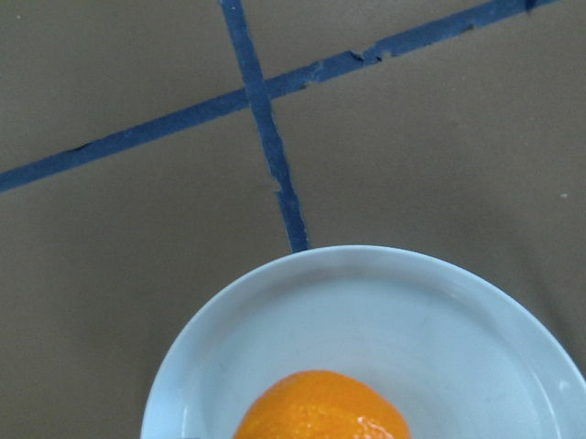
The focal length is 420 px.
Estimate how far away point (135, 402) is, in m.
0.199
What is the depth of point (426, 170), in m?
0.183
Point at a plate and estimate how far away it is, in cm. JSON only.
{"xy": [401, 320], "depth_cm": 17.8}
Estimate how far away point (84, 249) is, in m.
0.205
